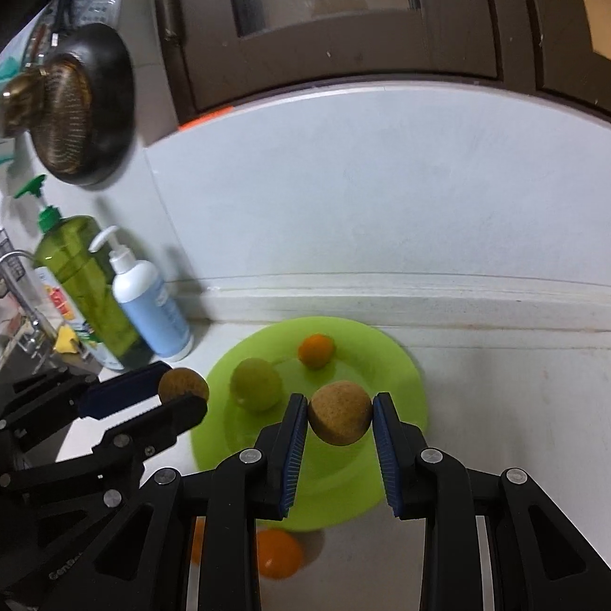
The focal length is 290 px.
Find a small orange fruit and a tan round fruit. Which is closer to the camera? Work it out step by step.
Small orange fruit: at (317, 348), depth ≈ 28.2 cm
Tan round fruit: at (341, 406), depth ≈ 11.3 cm
Comparison: 11.3 < 28.2
Closer: tan round fruit
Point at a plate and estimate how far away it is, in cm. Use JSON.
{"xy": [339, 480], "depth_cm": 20.5}
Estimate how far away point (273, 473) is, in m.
0.074
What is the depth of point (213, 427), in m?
0.246
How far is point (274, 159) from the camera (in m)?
0.226
